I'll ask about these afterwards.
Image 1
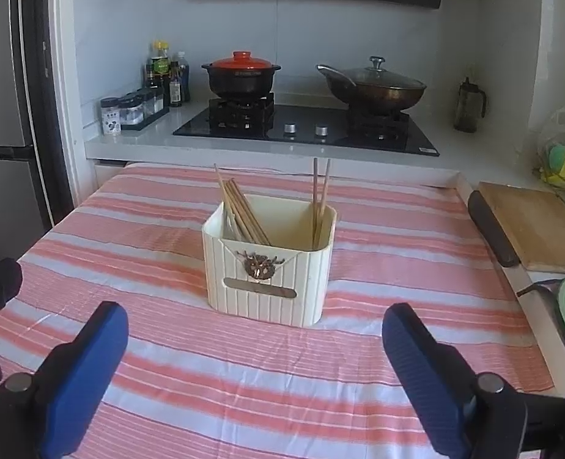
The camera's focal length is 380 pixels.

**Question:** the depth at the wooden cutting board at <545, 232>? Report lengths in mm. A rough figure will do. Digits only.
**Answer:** 569

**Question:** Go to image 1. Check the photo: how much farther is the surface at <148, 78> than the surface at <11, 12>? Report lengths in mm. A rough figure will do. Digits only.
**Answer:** 524

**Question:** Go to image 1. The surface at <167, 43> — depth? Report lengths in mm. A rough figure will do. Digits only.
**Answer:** 1269

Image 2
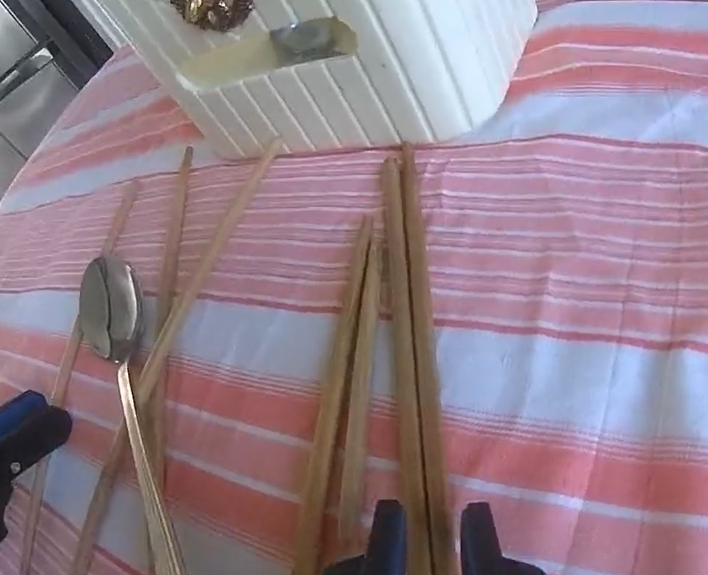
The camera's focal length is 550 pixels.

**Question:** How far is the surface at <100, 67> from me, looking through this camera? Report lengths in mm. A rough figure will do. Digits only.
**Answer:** 836

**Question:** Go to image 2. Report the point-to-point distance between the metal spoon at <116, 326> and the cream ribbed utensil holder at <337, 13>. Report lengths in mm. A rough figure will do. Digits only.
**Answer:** 156

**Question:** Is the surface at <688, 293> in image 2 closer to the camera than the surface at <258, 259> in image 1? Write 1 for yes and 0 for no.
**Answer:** 1

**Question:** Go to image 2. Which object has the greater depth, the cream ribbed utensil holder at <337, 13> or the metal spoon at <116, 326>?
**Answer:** metal spoon

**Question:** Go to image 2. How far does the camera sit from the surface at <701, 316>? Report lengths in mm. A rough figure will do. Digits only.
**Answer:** 126

